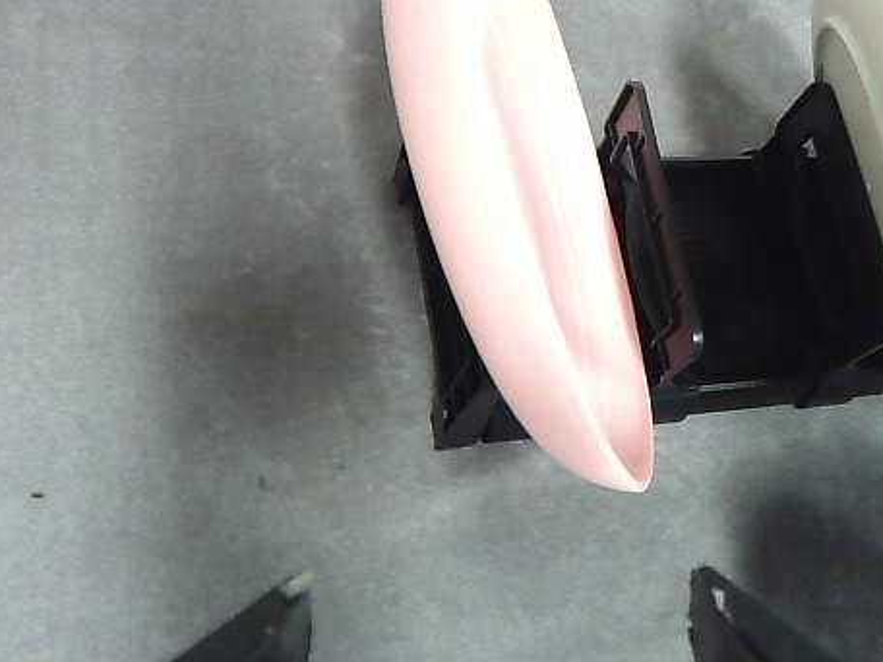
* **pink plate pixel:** [508, 194]
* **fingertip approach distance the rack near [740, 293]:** 273 mm
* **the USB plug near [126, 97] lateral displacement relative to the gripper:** not in frame
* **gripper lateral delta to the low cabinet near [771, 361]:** no low cabinet in view
